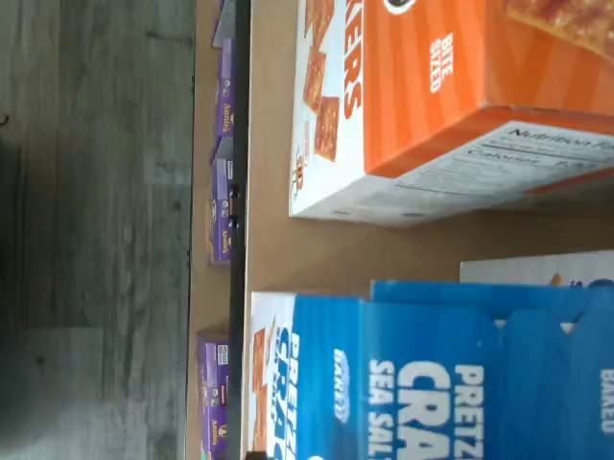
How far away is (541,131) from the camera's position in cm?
14.4

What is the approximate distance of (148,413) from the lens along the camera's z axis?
0.974m

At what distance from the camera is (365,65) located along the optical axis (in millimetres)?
207

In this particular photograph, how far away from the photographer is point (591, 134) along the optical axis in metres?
0.144

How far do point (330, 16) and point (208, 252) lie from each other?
0.671m

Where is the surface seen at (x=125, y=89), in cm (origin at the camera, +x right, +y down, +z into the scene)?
(-33.2, -26.3, 101.6)

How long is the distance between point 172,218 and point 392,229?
0.737 m

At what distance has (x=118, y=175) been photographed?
0.999 meters

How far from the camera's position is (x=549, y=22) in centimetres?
13.2

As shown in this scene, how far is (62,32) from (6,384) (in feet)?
1.948

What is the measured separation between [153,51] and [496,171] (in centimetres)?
96.9

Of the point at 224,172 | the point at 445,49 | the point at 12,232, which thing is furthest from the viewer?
the point at 12,232

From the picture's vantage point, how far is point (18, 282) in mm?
944

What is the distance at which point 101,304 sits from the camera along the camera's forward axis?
97.3 centimetres

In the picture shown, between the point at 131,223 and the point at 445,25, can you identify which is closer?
the point at 445,25

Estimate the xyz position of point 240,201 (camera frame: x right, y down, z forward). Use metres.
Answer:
(-0.047, -0.024, 0.359)

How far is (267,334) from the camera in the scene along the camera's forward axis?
0.881ft

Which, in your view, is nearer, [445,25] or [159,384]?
[445,25]

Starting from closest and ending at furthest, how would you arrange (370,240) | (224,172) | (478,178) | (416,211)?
(478,178) < (416,211) < (370,240) < (224,172)

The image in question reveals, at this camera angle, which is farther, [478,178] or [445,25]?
[478,178]

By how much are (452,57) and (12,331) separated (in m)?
0.966

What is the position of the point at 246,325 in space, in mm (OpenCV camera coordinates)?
(-39, 48, 324)

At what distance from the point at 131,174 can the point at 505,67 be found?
94.9 centimetres
